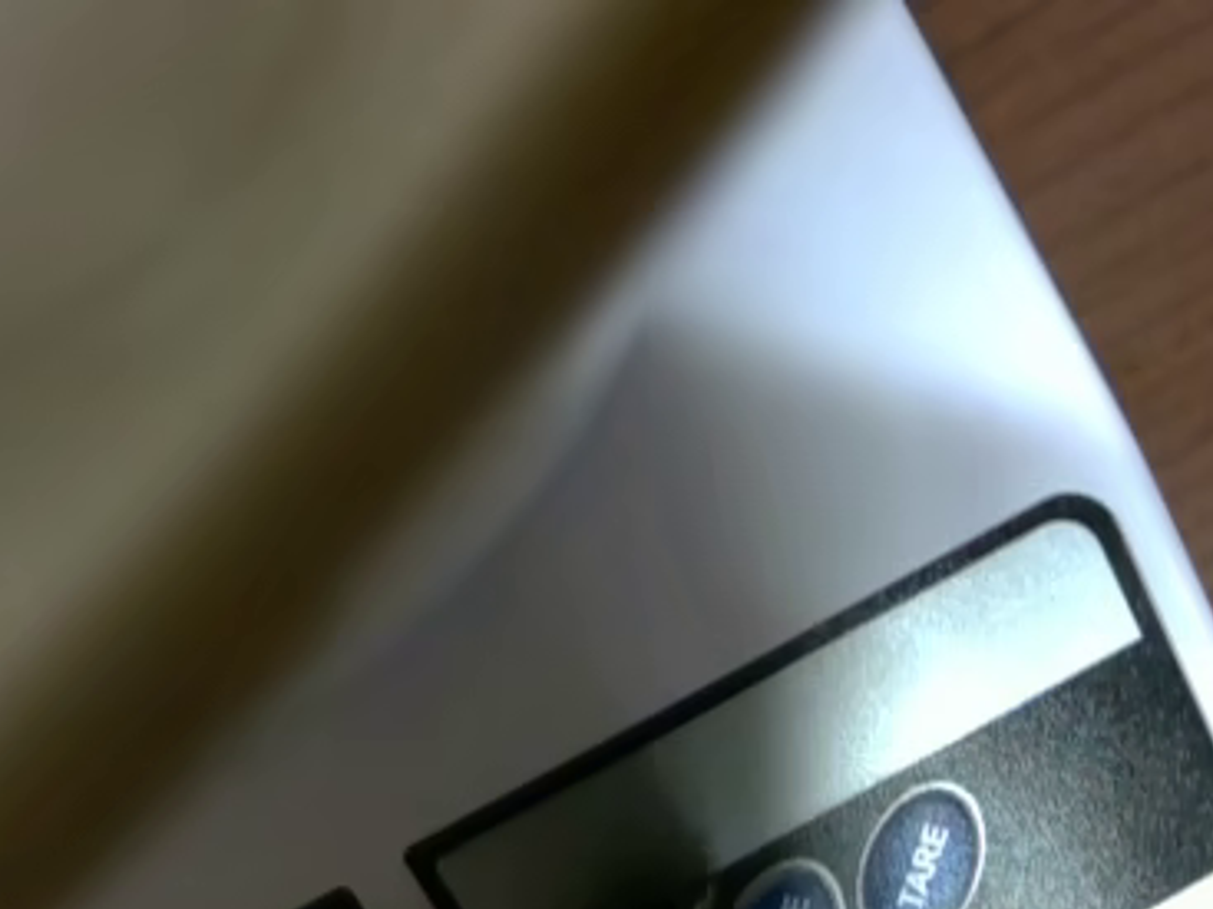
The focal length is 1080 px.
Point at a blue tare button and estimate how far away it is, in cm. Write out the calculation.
Position in the image: (923, 861)
Endpoints: (864, 862), (983, 862)
Size in the image = 983 - 864 = 119 px
Physical size ~ 1.1 cm
Depth = focal length * physical size / size in the image = 1080 * 1.1 / 119 = 10.0 cm
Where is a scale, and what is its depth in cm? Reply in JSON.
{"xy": [821, 666], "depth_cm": 9.3}
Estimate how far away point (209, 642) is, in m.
0.09
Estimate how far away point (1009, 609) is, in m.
0.09
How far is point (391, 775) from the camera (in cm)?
9.1
